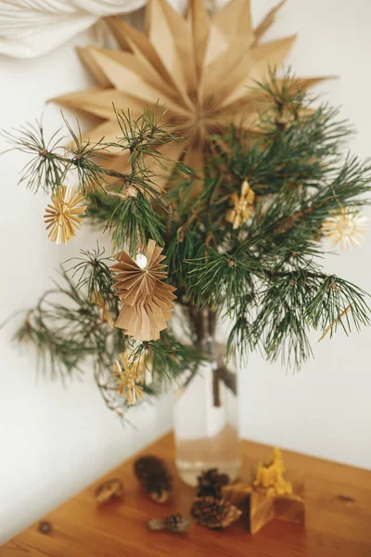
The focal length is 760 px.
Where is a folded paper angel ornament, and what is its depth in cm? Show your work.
Pixel: (143, 293)
Endpoints: (146, 340), (148, 241)
Size in pixels = √((148 − 146)² + (340 − 241)²) = 99 px
True size ≈ 9.7 cm
Distance = focal length × true size / size in pixels = 760 × 9.7 / 99 = 74.5 cm
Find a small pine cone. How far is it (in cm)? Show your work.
Pixel: (214, 512)
Endpoints: (191, 508), (238, 517)
Size in pixels = √((238 − 191)² + (517 − 508)²) = 48 px
True size ≈ 6.0 cm
Distance = focal length × true size / size in pixels = 760 × 6.0 / 48 = 95.0 cm
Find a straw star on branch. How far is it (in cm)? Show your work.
Pixel: (64, 214)
Endpoints: (57, 243), (70, 187)
Size in pixels = √((70 − 57)² + (243 − 187)²) = 57 px
True size ≈ 5.8 cm
Distance = focal length × true size / size in pixels = 760 × 5.8 / 57 = 77.3 cm
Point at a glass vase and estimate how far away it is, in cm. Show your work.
Pixel: (206, 406)
Endpoints: (197, 482), (204, 309)
Size in pixels = √((204 − 197)² + (482 − 309)²) = 173 px
True size ≈ 23.7 cm
Distance = focal length × true size / size in pixels = 760 × 23.7 / 173 = 104.1 cm
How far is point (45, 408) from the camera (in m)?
1.014
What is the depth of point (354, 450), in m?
1.108
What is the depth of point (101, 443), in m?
1.124
